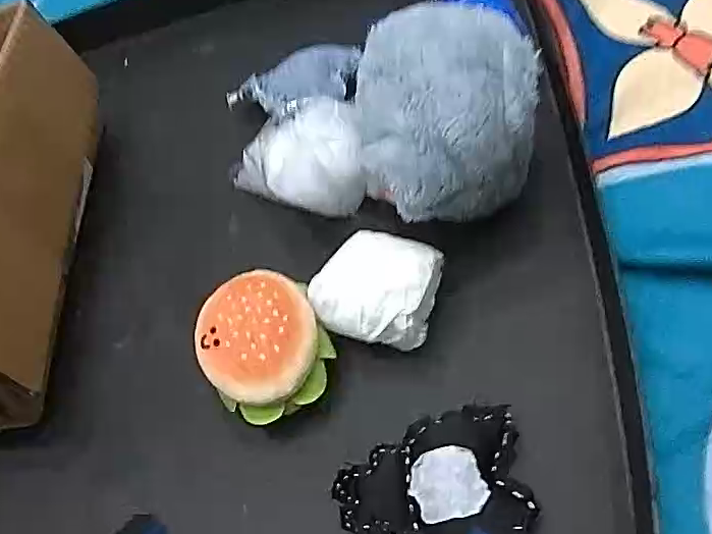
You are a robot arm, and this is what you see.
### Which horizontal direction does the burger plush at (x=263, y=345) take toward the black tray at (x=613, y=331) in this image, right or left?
Right

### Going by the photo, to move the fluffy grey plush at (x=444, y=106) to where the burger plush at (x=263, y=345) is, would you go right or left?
Left

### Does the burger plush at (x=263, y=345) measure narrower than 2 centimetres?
Nope

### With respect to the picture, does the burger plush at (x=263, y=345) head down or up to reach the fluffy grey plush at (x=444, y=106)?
Up

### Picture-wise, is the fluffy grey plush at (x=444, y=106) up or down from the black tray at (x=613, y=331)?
Up

